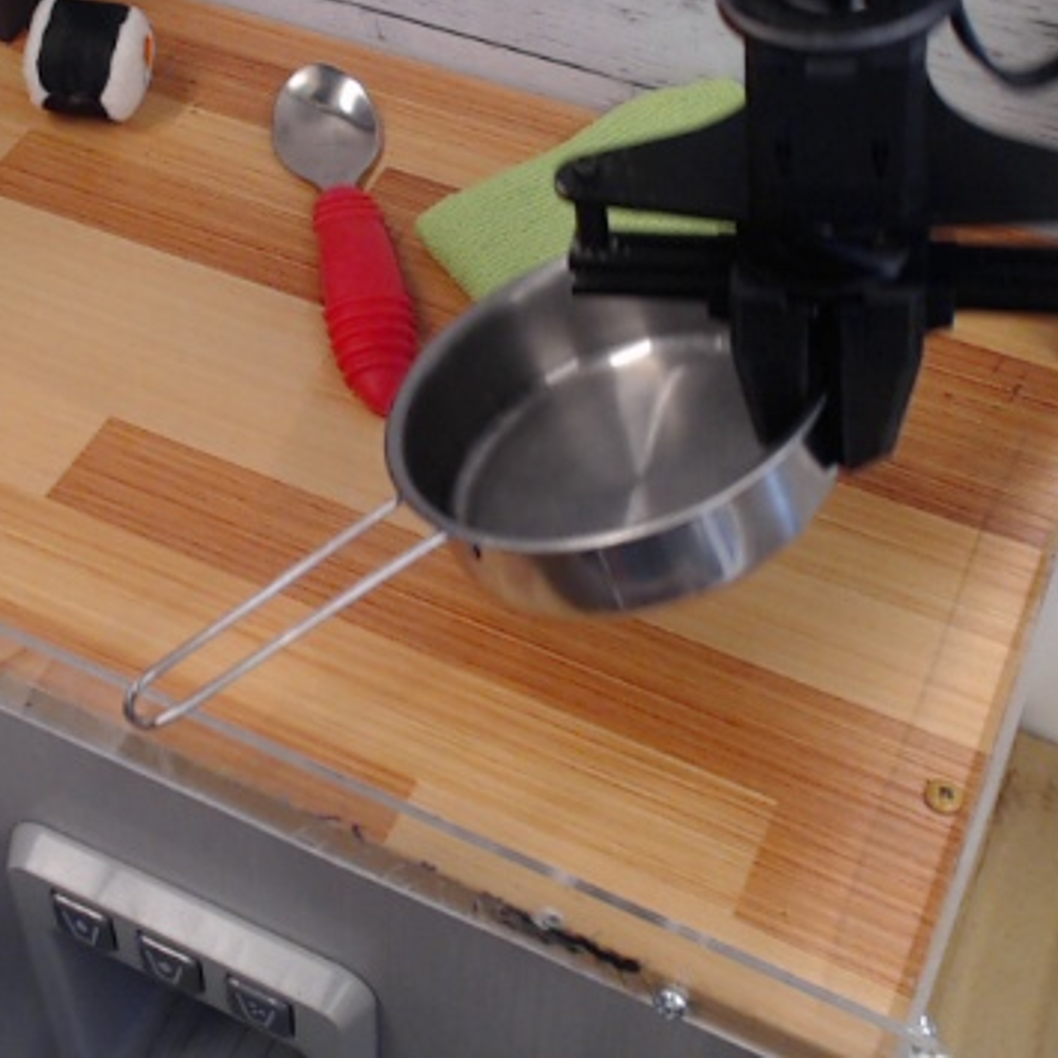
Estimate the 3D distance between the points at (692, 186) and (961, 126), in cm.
5.1
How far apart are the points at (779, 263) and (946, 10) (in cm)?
6.7
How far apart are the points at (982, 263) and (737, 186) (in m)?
0.05
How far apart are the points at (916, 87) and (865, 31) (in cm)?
2.1
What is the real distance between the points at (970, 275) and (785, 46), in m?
0.07
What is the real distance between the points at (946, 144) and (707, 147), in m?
0.04
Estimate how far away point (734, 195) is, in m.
0.33
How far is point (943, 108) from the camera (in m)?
0.34
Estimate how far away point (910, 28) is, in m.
0.29
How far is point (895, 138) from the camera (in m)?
0.31
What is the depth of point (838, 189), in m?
0.32
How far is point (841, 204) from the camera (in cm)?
32.3
